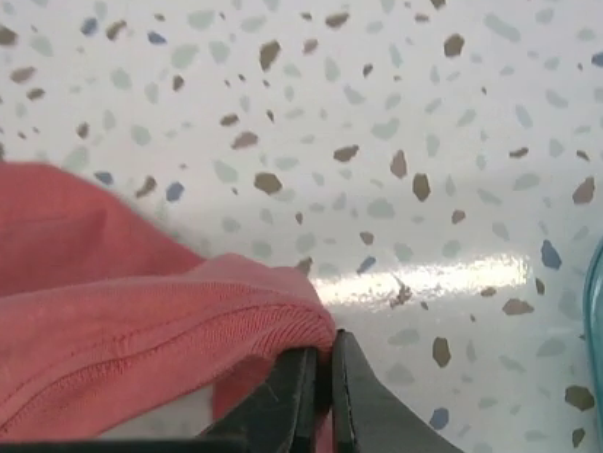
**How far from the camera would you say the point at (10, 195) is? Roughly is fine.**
Approximately 43 cm.

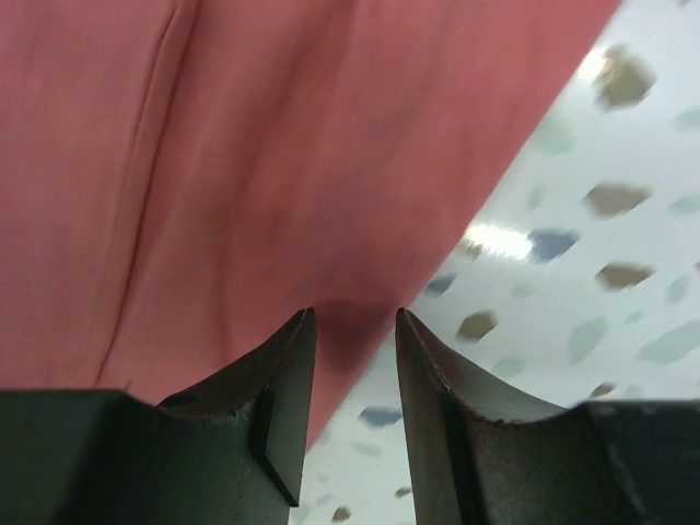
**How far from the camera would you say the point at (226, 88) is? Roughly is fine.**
Approximately 14 cm.

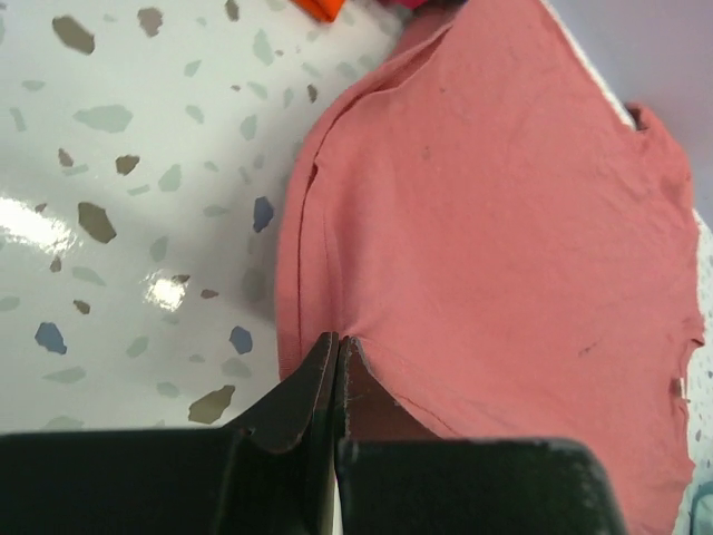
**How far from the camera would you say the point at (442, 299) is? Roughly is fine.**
Approximately 33 cm.

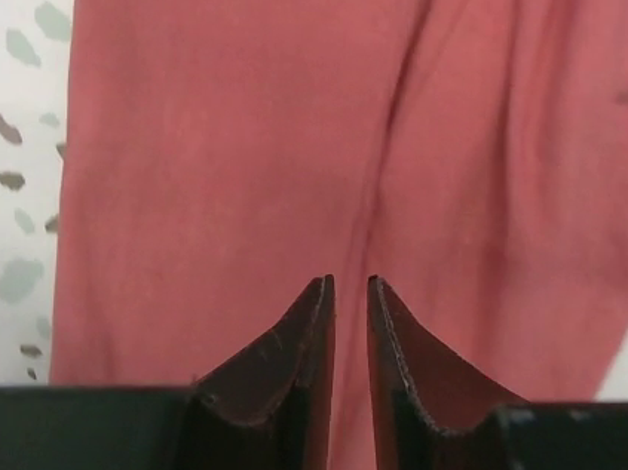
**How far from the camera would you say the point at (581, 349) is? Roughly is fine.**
Approximately 23 cm.

